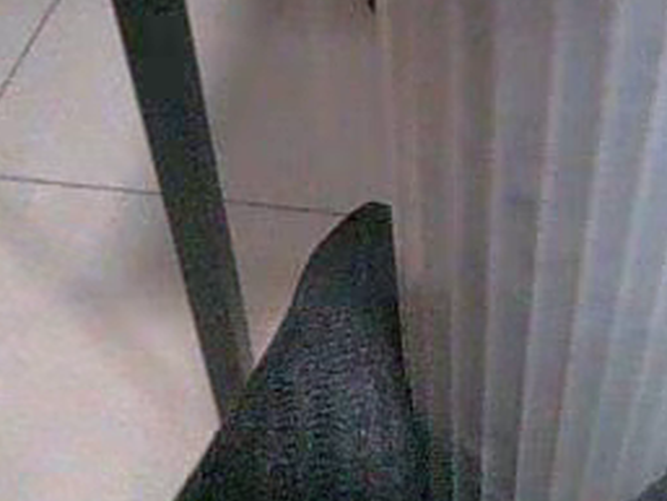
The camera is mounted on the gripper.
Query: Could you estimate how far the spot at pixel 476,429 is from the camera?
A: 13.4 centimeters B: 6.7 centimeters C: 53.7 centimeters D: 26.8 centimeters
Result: B
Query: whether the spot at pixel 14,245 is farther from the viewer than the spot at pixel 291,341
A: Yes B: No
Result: A
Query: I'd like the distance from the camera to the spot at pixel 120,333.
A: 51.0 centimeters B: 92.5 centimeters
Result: B
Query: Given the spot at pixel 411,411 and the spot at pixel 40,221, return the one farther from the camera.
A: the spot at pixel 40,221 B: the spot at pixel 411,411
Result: A
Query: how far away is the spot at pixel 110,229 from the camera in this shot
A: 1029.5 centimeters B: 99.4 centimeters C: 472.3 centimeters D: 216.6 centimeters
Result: B
